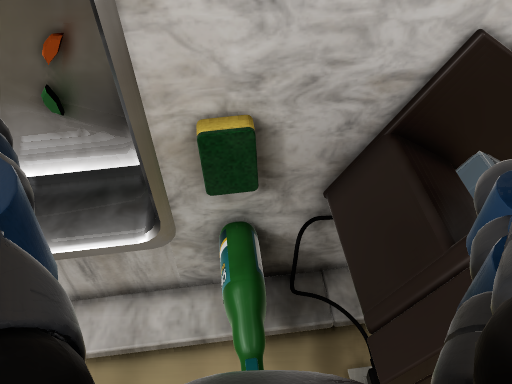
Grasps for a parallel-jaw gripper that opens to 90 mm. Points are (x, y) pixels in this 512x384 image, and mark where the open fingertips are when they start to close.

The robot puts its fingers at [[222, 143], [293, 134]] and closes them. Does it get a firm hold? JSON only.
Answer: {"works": false, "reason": "finger_hits_object"}

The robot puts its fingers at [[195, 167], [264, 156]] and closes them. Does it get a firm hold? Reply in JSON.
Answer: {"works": true}

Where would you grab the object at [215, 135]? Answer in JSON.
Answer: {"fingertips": [[191, 155], [264, 147]]}

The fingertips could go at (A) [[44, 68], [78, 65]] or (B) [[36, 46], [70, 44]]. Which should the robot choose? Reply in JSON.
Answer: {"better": "B", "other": "misses"}

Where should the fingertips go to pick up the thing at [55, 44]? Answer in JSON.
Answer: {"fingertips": [[37, 35], [67, 52]]}

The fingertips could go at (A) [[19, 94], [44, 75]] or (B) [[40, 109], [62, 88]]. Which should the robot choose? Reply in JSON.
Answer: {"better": "B", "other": "misses"}

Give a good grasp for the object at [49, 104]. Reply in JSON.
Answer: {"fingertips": [[39, 101], [66, 98]]}

